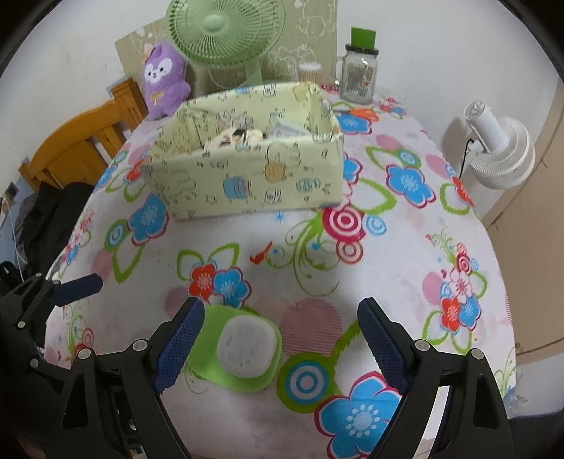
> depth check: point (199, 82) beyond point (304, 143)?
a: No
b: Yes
b: Yes
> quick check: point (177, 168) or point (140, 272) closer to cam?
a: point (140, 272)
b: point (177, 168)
b: point (177, 168)
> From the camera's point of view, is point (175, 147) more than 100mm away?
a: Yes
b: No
a: Yes
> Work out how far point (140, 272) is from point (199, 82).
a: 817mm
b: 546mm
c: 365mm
b: 546mm
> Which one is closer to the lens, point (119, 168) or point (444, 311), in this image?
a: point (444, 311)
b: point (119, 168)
a: point (444, 311)
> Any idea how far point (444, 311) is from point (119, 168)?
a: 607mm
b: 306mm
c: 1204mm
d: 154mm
a: 607mm
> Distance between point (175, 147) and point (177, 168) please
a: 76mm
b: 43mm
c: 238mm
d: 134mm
a: 76mm
